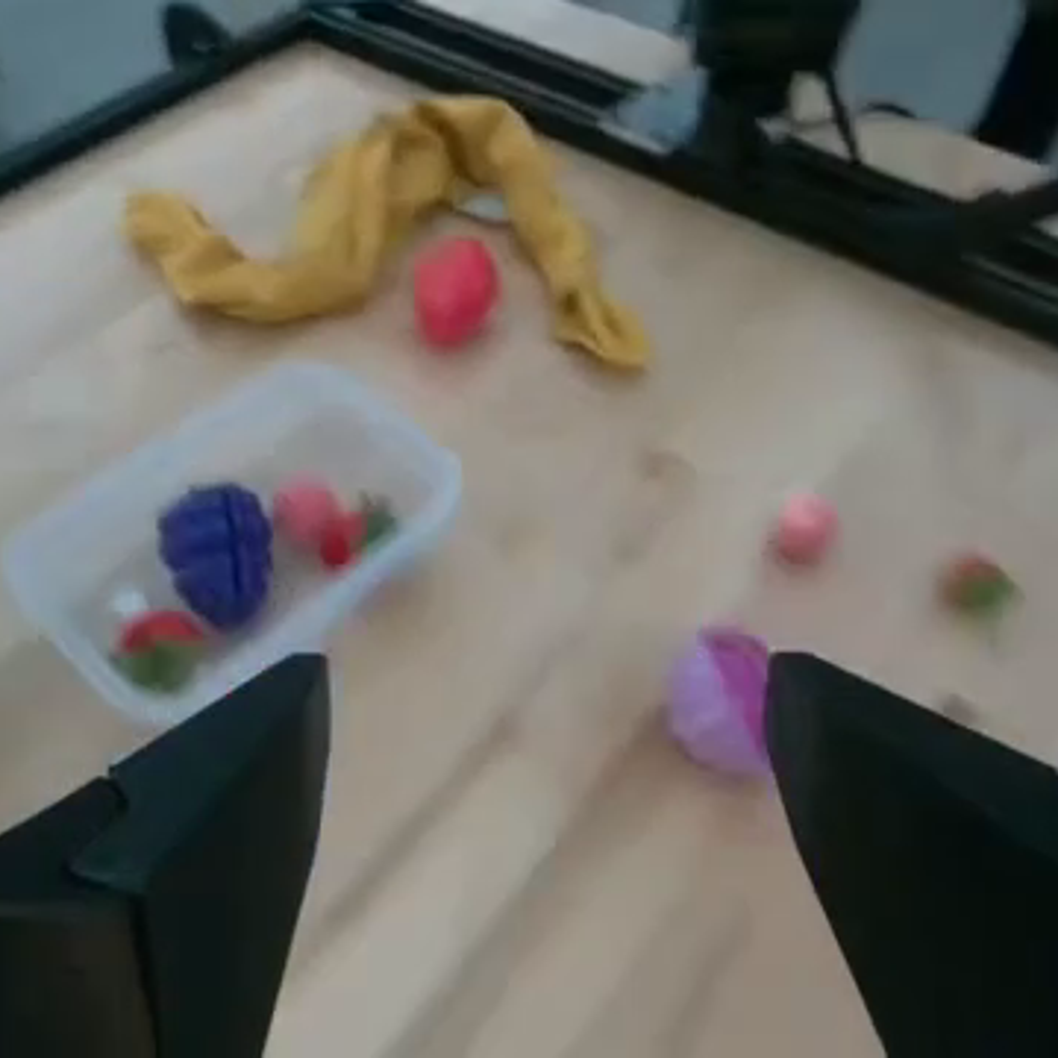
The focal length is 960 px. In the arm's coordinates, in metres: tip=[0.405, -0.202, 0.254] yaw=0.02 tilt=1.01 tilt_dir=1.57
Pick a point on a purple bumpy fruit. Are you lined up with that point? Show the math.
Purple bumpy fruit: at (216, 530)
Where the gripper would land, going straight down: below the image
Error right in the image: about -0.111 m
Error up in the image: about 0.198 m
Image right, in the arm's axes = (cos(yaw), sin(yaw)) = (cos(0.02), sin(0.02)) = (1.000, 0.020)
Image up, in the arm's axes = (-sin(yaw), cos(yaw)) = (-0.020, 1.000)
Move = error right * image right + error up * image up = -0.111 * (1.000, 0.020) + 0.198 * (-0.020, 1.000) = (-0.115, 0.196) m
Target = tip + move = (0.405, -0.202) + (-0.115, 0.196) = (0.290, -0.006) m
Length of the move = sqrt((-0.115)^2 + 0.196^2) = 0.227 m
Lined up (within 0.02 m)? 0.227 >= 0.02, so no
